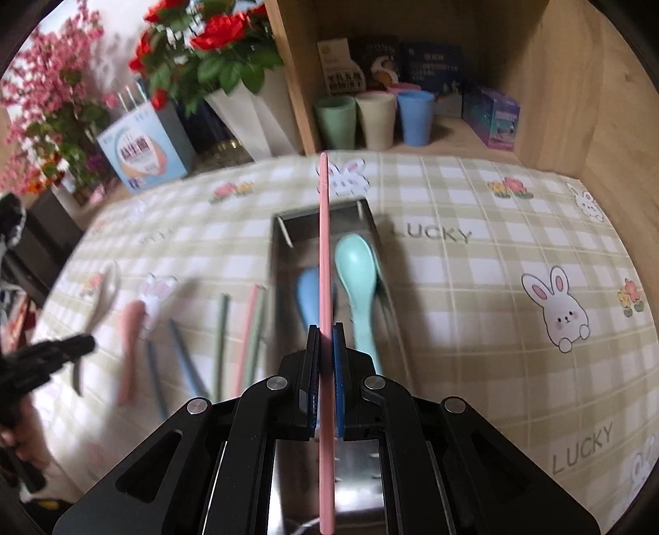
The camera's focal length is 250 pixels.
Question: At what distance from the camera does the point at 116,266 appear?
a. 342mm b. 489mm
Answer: a.

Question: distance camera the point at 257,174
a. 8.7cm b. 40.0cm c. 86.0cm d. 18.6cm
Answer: b.

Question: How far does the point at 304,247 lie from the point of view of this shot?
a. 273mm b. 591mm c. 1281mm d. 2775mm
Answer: a.

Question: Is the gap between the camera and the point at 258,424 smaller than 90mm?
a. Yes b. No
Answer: a.

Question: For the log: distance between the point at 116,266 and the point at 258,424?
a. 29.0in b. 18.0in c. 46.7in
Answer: b.

